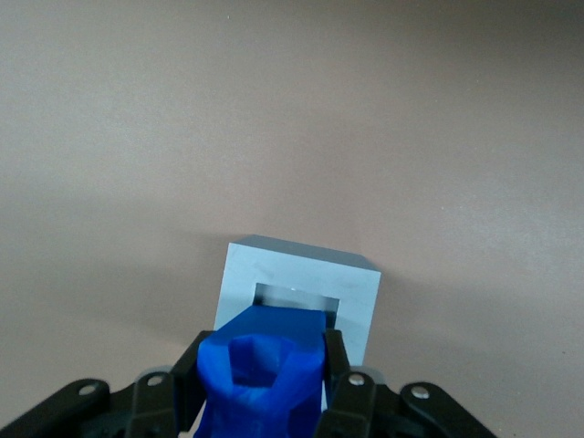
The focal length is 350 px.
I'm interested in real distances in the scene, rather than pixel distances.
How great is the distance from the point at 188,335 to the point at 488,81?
31.3 cm

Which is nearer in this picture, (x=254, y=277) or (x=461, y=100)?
(x=254, y=277)

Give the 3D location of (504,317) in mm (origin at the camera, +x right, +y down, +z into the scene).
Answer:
(166, 78, 278)

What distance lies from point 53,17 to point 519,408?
1.605 feet

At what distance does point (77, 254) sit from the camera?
0.935ft

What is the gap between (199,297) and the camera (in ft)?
0.929

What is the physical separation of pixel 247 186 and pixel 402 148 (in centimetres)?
12.6

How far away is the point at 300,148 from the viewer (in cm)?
27.9

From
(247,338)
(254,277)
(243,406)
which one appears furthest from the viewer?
(254,277)

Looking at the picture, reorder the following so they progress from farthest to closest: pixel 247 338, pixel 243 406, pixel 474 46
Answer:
pixel 474 46
pixel 247 338
pixel 243 406

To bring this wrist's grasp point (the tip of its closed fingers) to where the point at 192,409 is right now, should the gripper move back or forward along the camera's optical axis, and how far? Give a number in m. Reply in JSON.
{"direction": "back", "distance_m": 0.041}

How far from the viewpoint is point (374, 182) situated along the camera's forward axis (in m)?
0.278

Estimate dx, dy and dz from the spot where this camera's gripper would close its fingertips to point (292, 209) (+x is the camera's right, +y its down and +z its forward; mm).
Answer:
(7, -61, 125)

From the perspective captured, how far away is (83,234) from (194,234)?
0.092 m

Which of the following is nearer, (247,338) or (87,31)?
(247,338)

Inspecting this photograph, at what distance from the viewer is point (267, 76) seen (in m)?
0.278

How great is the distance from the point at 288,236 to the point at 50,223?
195 mm

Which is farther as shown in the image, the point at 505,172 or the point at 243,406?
the point at 505,172

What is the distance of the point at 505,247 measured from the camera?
27.7cm

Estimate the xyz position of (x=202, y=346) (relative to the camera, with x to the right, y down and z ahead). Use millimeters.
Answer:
(-33, 45, 123)

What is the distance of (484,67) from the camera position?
274mm

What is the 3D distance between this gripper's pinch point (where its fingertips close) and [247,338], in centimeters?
2.6

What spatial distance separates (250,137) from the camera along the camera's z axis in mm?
280

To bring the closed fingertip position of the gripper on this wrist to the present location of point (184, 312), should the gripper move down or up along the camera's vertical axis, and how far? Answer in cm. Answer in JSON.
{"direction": "down", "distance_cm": 2.2}

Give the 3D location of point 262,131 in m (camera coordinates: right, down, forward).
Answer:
(-0.027, -0.070, 0.279)

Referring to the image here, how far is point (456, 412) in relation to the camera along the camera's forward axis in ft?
0.305

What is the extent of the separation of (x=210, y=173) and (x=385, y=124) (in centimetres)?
14.4
